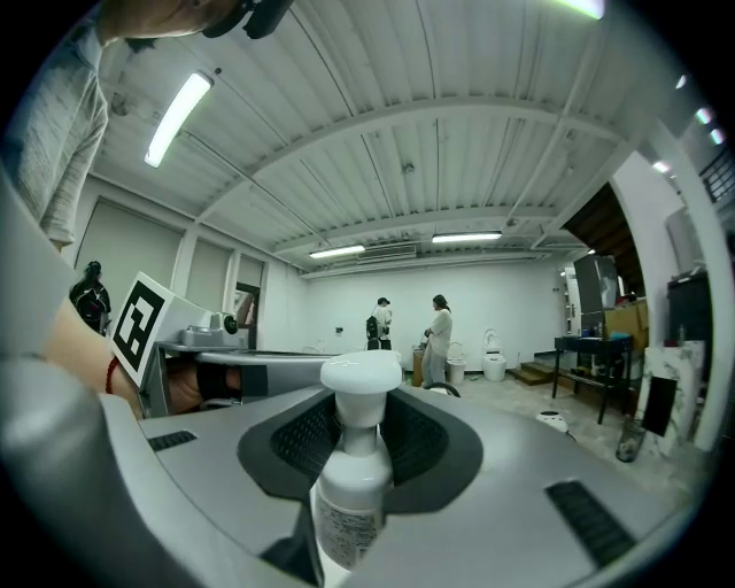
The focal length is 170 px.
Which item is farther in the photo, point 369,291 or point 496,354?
point 369,291

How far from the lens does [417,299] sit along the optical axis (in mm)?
3818

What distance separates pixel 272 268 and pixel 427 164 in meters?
3.576

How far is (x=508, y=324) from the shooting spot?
3071 millimetres

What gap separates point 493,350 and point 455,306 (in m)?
1.234

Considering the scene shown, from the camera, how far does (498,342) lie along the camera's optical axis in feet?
9.726

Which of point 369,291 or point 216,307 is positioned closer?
point 216,307

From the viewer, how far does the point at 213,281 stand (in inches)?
97.16

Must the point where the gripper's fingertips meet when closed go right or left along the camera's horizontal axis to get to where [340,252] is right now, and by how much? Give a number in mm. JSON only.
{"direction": "left", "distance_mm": 427}

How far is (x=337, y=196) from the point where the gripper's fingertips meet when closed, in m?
2.574

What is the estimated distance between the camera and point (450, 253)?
3.704 meters

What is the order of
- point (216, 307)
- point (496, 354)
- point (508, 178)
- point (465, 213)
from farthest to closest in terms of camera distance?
1. point (496, 354)
2. point (216, 307)
3. point (465, 213)
4. point (508, 178)

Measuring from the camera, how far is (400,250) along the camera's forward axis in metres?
3.359

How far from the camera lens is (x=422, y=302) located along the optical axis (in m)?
3.775

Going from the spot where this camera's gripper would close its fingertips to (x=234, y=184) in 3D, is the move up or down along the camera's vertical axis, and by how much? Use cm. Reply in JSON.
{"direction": "up", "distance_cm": 143.4}

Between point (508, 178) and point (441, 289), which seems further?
point (441, 289)

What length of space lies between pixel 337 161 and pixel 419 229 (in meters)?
1.908

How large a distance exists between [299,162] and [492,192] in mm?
2494

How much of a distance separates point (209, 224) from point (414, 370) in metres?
4.338

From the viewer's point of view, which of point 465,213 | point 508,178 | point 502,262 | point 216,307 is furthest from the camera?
point 502,262

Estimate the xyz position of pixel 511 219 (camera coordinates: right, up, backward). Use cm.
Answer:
(209.6, 112.9, -188.3)

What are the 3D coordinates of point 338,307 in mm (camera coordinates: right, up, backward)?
(-656, -199, -4425)

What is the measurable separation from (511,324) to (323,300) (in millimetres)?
4581

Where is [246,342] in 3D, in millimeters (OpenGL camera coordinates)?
(-2484, -917, -3211)

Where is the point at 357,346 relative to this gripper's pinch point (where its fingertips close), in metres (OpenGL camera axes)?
(-0.135, -1.075, -3.985)

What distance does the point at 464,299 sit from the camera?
348.2 cm

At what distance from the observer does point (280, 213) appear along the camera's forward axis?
2428mm
